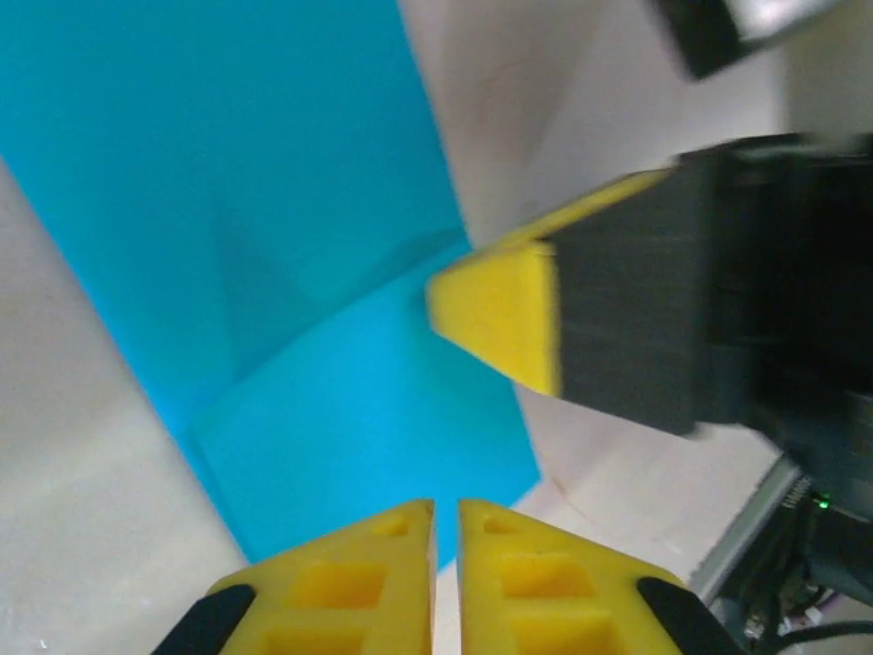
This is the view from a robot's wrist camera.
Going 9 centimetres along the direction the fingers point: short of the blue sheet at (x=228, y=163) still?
No
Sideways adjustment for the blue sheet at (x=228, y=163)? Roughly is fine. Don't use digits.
Five centimetres to the left
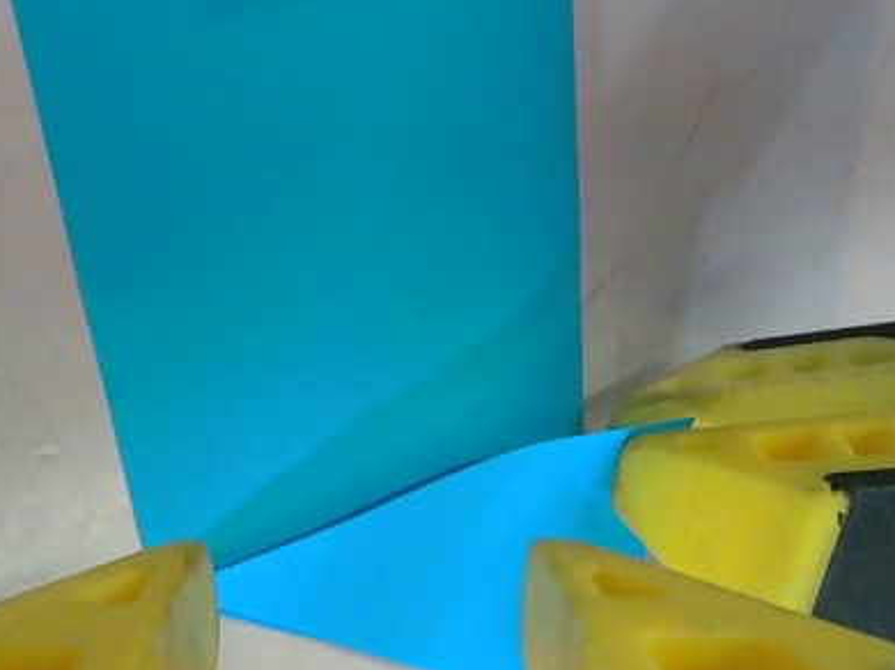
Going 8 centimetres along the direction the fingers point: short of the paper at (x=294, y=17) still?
No
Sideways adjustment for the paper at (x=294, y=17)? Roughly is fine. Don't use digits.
One centimetre to the left
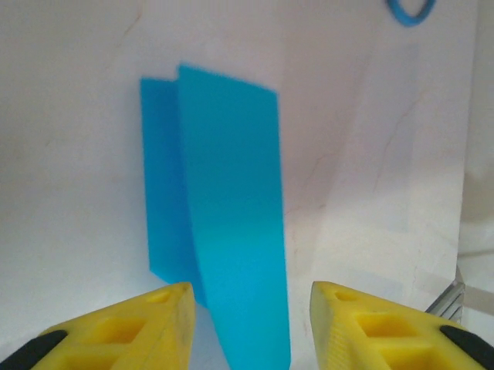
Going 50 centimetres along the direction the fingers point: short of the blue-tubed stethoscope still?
No
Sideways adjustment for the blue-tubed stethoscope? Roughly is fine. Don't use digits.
Seventeen centimetres to the right
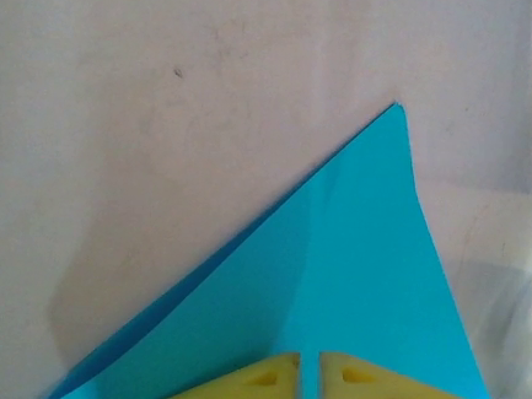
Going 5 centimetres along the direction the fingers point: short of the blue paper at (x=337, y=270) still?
No
